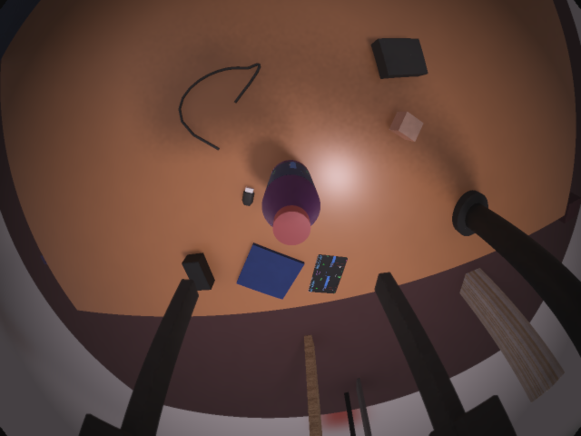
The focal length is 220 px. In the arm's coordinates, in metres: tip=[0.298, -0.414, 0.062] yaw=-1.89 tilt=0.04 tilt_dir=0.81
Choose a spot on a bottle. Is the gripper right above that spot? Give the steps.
Bottle: at (290, 197)
Where the gripper would land: (287, 229)
Offset right in the image ≈ 0.002 m
Offset up in the image ≈ 0.019 m
Image right, in the arm's axes = (cos(yaw), sin(yaw)) = (cos(-1.89), sin(-1.89)) = (-0.314, -0.949)
Image up, in the arm's axes = (-sin(yaw), cos(yaw)) = (0.949, -0.314)
Move = offset right × image right + offset up × image up = 0.002 × (-0.314, -0.949) + 0.019 × (0.949, -0.314) = (0.017, -0.008) m
New position = tip + move = (0.298, -0.414) + (0.017, -0.008) = (0.315, -0.422) m
Length of the move = √(0.017² + (-0.008)²) = 0.019 m
Lined up (within 0.02 m)? 0.019 < 0.02, so yes
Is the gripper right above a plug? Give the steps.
Plug: at (248, 196)
Where the gripper would land: (287, 229)
Offset right in the image ≈ -0.058 m
Offset up in the image ≈ -0.019 m (measured in the arm's xy plane; from this camera angle, the point appears above the landing spot)
Image right, in the arm's axes = (cos(yaw), sin(yaw)) = (cos(-1.89), sin(-1.89)) = (-0.314, -0.949)
Image up, in the arm's axes = (-sin(yaw), cos(yaw)) = (0.949, -0.314)
Move = offset right × image right + offset up × image up = -0.058 × (-0.314, -0.949) + (-0.019) × (0.949, -0.314) = (0.000, 0.061) m
New position = tip + move = (0.298, -0.414) + (0.000, 0.061) = (0.298, -0.353) m
Length of the move = √(0.000² + 0.061²) = 0.061 m
Lined up (within 0.02 m)? 0.061 ≥ 0.02, so no
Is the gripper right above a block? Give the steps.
Block: at (406, 125)
Where the gripper would land: (287, 229)
Offset right in the image ≈ 0.160 m
Offset up in the image ≈ 0.088 m
Image right, in the arm's axes = (cos(yaw), sin(yaw)) = (cos(-1.89), sin(-1.89)) = (-0.314, -0.949)
Image up, in the arm's axes = (-sin(yaw), cos(yaw)) = (0.949, -0.314)
Move = offset right × image right + offset up × image up = 0.160 × (-0.314, -0.949) + 0.088 × (0.949, -0.314) = (0.033, -0.179) m
New position = tip + move = (0.298, -0.414) + (0.033, -0.179) = (0.331, -0.593) m
Length of the move = √(0.033² + (-0.179)²) = 0.182 m
Lined up (within 0.02 m)? 0.182 ≥ 0.02, so no
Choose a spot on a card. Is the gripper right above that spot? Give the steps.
Card: at (327, 273)
Where the gripper would land: (287, 229)
Offset right in the image ≈ 0.067 m
Offset up in the image ≈ -0.170 m
Image right, in the arm's axes = (cos(yaw), sin(yaw)) = (cos(-1.89), sin(-1.89)) = (-0.314, -0.949)
Image up, in the arm's axes = (-sin(yaw), cos(yaw)) = (0.949, -0.314)
Move = offset right × image right + offset up × image up = 0.067 × (-0.314, -0.949) + (-0.170) × (0.949, -0.314) = (-0.182, -0.010) m
New position = tip + move = (0.298, -0.414) + (-0.182, -0.010) = (0.116, -0.424) m
Length of the move = √((-0.182)² + (-0.010)²) = 0.182 m
Lined up (within 0.02 m)? 0.182 ≥ 0.02, so no
